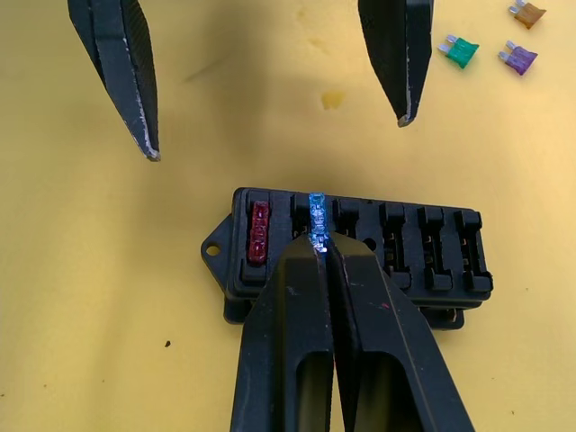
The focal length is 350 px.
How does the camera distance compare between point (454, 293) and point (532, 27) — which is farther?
point (532, 27)

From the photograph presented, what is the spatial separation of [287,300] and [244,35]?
14.8cm

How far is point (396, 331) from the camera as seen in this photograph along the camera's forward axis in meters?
0.062

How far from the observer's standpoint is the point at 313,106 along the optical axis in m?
0.164

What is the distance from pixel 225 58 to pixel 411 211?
0.358 ft

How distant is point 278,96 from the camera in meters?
0.162

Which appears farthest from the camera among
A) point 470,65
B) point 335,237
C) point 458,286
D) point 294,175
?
point 470,65

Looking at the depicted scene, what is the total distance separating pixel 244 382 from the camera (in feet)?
0.188

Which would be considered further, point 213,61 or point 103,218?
point 213,61

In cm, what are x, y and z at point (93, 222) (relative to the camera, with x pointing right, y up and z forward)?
(-7.1, -0.1, 12.9)

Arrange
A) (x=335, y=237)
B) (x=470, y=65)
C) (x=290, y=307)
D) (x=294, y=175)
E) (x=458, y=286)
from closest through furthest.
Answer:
(x=290, y=307) → (x=335, y=237) → (x=458, y=286) → (x=294, y=175) → (x=470, y=65)

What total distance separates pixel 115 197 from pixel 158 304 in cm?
4.4

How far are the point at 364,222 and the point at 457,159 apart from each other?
77mm

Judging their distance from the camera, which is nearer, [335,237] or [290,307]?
[290,307]

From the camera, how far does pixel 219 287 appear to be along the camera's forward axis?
12.9 centimetres

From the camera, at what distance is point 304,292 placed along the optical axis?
68 millimetres

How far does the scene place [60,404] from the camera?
0.110 metres

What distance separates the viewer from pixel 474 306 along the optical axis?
0.127 meters

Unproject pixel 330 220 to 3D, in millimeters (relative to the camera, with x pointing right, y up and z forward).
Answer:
(14, -1, 120)

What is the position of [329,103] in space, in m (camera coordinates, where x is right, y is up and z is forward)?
(0.019, 0.054, 0.166)

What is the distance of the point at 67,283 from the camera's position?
0.121 m

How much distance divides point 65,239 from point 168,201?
38 mm

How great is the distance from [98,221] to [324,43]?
0.440ft
